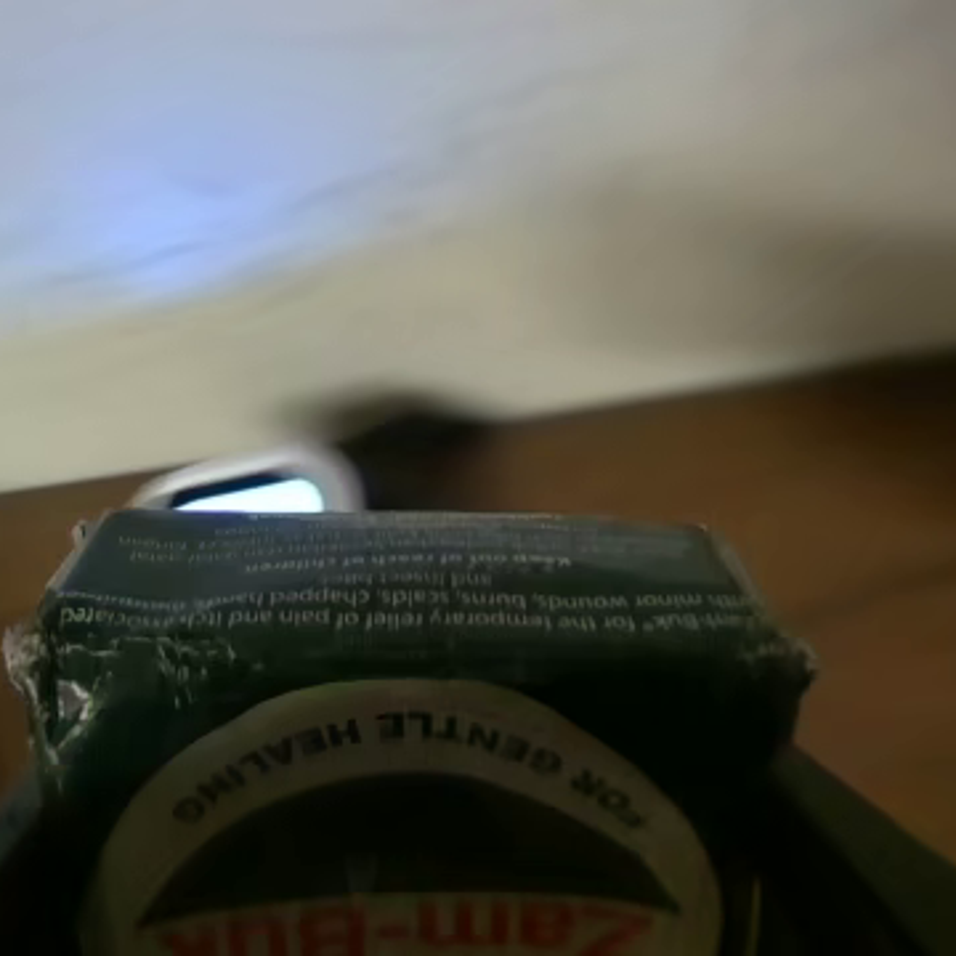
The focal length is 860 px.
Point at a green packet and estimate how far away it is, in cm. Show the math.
Pixel: (412, 728)
Opposite edges: (32, 731), (789, 738)
Span in the image = √((789 − 32)² + (738 − 731)²) = 757 px
Real span ≈ 6.1 cm
Distance from the camera = focal length × real span / span in the image = 860 × 6.1 / 757 = 6.9 cm
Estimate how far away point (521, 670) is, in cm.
6.6
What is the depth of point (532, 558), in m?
0.079
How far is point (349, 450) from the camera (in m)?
0.384
